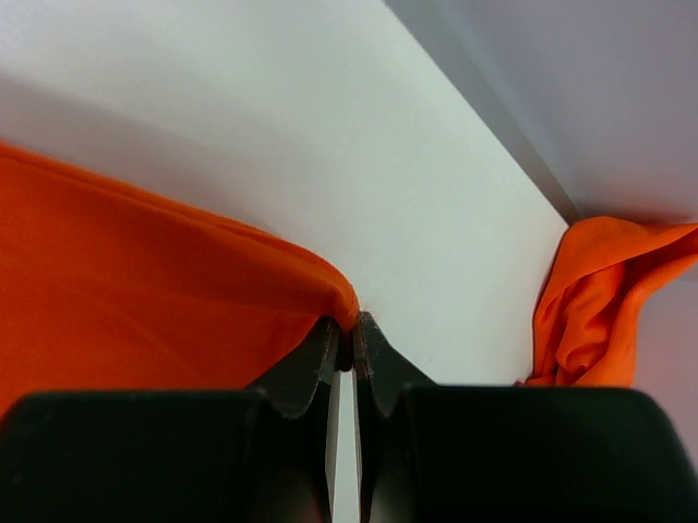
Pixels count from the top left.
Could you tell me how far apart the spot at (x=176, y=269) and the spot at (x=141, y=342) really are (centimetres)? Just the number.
2.9
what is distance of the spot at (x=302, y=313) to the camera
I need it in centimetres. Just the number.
16.0
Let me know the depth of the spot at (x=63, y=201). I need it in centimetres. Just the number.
12.9
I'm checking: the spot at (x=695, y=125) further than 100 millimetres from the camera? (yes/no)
yes
